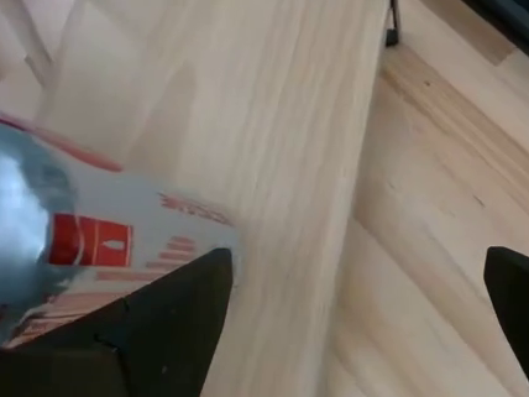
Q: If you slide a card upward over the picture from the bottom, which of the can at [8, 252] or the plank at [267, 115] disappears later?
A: the plank
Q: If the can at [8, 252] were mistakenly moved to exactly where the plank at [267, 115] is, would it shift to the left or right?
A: right
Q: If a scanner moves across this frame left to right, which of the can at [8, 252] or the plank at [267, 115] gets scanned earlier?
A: the can
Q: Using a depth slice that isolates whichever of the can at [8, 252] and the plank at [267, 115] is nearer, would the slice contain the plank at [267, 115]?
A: no
